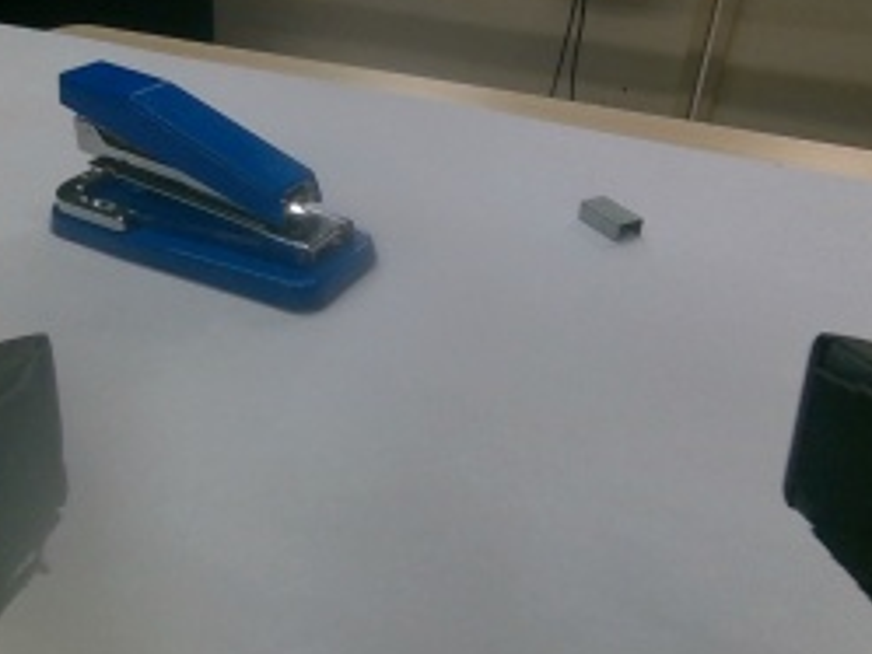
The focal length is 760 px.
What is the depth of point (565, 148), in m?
0.379
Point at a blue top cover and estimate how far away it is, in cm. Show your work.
Location: (166, 127)
Opposite edges: (173, 165), (204, 106)
Size in the image = sqrt((204 - 173)**2 + (165 - 106)**2) = 67 px
Physical size ~ 2.5 cm
Distance = focal length * physical size / size in the image = 760 * 2.5 / 67 = 28.4 cm
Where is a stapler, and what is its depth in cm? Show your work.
Location: (190, 201)
Opposite edges: (182, 273), (233, 121)
Size in the image = sqrt((233 - 182)**2 + (273 - 121)**2) = 160 px
Physical size ~ 5.9 cm
Distance = focal length * physical size / size in the image = 760 * 5.9 / 160 = 28.0 cm
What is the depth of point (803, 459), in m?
0.087
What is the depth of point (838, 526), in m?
0.083
